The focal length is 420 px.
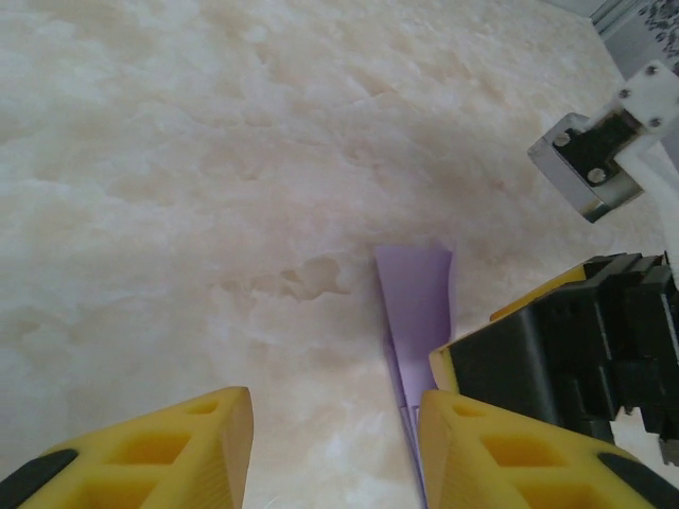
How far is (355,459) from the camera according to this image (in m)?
0.223

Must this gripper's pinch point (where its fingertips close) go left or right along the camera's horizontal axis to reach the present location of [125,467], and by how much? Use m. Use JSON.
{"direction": "left", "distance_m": 0.031}

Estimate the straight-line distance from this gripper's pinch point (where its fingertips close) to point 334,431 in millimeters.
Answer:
143

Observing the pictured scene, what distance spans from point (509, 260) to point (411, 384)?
15.3 cm

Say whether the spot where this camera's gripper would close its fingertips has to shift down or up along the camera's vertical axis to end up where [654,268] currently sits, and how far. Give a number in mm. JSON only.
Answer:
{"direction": "up", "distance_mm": 30}

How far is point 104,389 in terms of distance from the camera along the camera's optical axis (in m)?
0.187

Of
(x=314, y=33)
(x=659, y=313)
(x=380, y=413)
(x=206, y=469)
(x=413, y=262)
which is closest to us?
(x=206, y=469)

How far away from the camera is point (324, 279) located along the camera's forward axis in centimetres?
26.0

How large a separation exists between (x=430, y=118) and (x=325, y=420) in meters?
0.279

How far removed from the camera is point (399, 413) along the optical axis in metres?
0.245

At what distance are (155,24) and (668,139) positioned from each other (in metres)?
0.708

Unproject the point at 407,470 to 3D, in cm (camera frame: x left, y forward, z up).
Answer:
(-4.2, 23.3, -11.9)

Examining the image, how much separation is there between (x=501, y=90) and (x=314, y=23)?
22.2 cm

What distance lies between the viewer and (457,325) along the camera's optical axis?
0.956 feet

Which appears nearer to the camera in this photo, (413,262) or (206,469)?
(206,469)

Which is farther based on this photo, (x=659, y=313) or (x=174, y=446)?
(x=659, y=313)

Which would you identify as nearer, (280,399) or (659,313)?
(659,313)

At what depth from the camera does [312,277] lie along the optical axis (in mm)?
257

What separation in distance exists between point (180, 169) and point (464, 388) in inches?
7.73

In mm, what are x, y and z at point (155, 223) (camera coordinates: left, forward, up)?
(97, 229, 19)

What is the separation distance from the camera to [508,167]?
0.399m

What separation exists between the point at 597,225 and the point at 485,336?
0.355 m

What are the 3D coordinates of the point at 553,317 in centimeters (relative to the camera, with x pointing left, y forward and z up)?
(-7.5, 14.1, -2.0)

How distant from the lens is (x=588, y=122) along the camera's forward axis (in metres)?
0.159

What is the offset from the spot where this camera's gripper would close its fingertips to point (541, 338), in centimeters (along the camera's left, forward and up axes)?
(-7.2, 5.0, 0.6)

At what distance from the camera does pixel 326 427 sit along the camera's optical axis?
223 millimetres

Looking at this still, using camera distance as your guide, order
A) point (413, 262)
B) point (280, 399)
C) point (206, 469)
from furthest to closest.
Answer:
1. point (413, 262)
2. point (280, 399)
3. point (206, 469)
